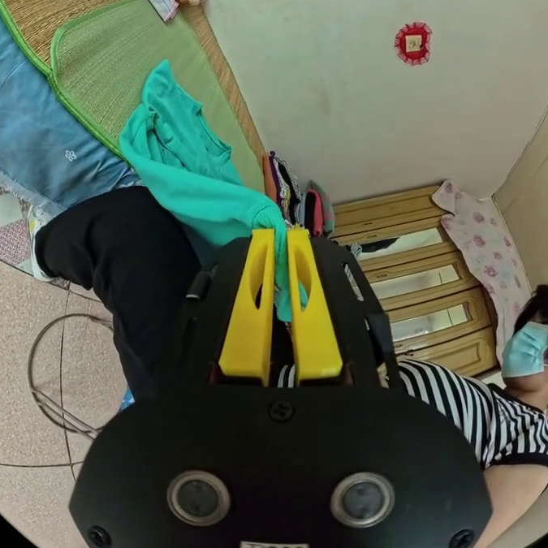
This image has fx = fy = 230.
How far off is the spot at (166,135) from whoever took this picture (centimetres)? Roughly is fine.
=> approx. 56 centimetres
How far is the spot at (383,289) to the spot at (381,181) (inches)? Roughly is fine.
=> approx. 54 inches
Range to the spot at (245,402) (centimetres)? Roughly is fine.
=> approx. 6 centimetres
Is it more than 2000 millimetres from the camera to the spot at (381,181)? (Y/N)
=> Y
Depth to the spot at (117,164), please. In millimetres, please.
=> approx. 435 millimetres
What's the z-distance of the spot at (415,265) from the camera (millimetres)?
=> approx. 2436 millimetres
